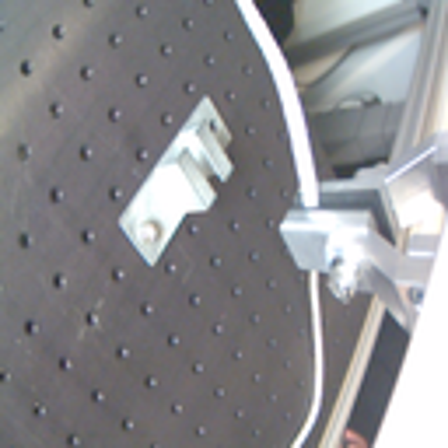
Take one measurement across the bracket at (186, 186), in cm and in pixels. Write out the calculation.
Real span ~ 4.0 cm
Edges: (155, 165), (212, 205)
Apparent span = sqrt((212 - 155)**2 + (205 - 165)**2) = 70 px
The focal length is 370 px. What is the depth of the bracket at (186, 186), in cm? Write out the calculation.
Distance from the camera = focal length * real span / apparent span = 370 * 4.0 / 70 = 21.1 cm
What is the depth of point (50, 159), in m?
0.186
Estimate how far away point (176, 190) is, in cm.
22.2
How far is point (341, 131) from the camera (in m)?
0.932
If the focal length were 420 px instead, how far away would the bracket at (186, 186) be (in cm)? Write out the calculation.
Distance from the camera = focal length * real span / apparent span = 420 * 4.0 / 70 = 24.0 cm
